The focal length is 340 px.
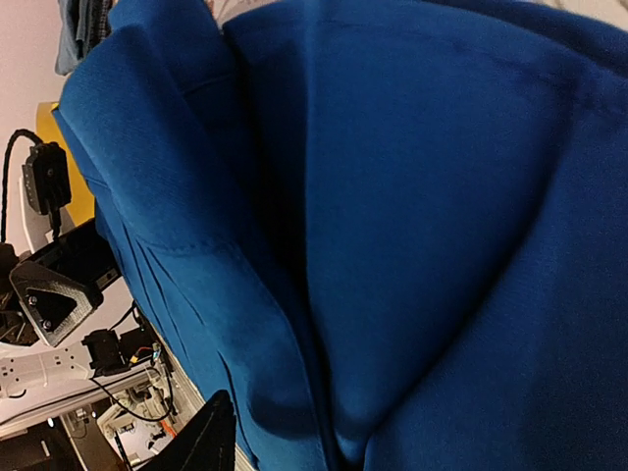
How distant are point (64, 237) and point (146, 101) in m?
0.246

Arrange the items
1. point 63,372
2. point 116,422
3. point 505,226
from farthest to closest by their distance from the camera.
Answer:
point 116,422, point 63,372, point 505,226

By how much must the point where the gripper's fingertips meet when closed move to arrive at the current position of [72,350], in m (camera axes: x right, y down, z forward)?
(-0.437, 0.157, 0.370)

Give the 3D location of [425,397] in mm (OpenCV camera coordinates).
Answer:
(25, 37, 67)

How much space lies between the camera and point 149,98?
62 millimetres

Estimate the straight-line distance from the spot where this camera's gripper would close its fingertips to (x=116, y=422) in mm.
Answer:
1604

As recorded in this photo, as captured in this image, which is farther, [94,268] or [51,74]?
[51,74]

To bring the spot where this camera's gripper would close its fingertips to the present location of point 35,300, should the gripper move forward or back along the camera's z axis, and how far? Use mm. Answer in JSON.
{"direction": "forward", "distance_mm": 87}

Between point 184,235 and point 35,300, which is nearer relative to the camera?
point 184,235

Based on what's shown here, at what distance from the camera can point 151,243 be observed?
7.6 cm

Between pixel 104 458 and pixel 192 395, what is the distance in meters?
0.892

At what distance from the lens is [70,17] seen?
26.3 cm

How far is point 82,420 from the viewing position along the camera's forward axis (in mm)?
853

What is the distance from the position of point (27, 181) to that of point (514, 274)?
303 mm

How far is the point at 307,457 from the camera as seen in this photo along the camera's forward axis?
0.294 ft

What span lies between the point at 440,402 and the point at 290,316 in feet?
0.133

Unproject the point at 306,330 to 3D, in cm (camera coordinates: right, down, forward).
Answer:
(-0.2, 2.4, 8.1)

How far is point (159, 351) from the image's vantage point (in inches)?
22.11

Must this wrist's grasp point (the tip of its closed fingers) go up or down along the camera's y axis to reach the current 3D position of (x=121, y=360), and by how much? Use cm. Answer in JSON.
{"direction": "down", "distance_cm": 19.1}

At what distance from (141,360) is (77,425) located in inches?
26.47

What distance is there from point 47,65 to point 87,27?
0.371m

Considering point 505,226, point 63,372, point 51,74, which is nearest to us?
point 505,226

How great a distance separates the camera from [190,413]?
575 mm

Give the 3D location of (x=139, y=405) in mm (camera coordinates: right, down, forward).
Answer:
(-807, 788, 1249)

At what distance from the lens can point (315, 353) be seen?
83 millimetres

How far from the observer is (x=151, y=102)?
6.2cm

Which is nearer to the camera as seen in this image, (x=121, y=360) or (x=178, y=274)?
(x=178, y=274)
